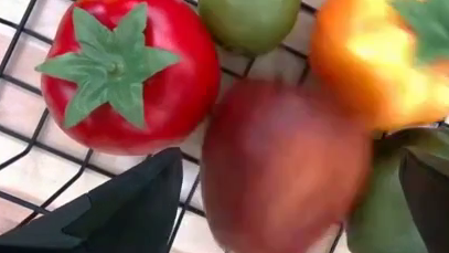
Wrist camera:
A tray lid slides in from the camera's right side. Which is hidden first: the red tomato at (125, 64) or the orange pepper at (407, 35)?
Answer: The orange pepper.
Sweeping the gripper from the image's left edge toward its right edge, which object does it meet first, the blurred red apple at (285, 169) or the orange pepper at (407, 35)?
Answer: The blurred red apple.
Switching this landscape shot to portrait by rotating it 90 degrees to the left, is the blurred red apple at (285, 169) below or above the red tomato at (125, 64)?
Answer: Above.
